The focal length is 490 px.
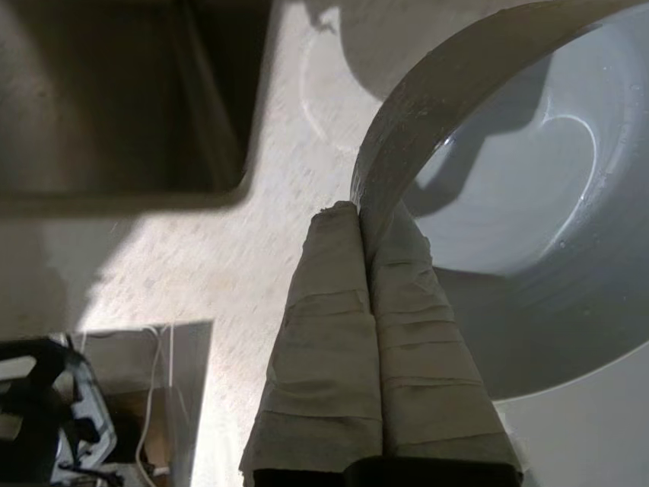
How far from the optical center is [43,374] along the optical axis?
1.302 feet

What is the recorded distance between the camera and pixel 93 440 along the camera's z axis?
1.463 feet

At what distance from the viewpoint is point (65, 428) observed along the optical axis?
418 mm

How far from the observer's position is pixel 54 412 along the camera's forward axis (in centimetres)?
40.1

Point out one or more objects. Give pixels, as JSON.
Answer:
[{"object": "speckled counter", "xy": [204, 264]}, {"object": "grey-blue bowl", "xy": [569, 187]}, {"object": "sink", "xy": [13, 90]}]
